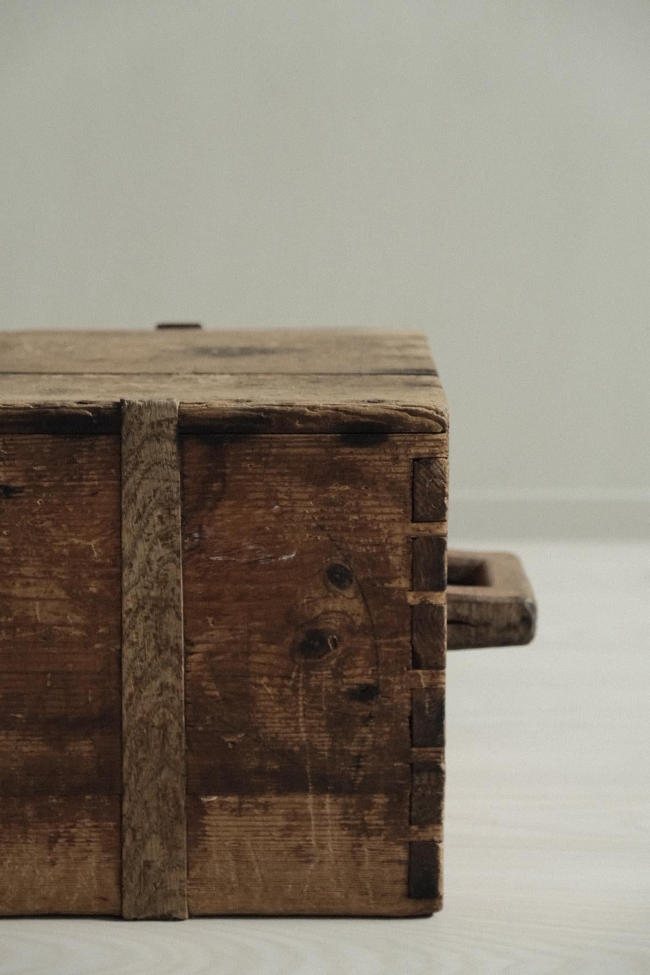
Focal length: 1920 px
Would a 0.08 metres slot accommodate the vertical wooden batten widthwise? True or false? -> True
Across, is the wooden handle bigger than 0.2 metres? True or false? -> False
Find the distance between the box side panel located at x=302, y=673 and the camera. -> It's 1.26 metres away.
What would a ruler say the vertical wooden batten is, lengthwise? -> Approximately 0.33 metres.
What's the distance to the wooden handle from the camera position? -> 1.42 metres.
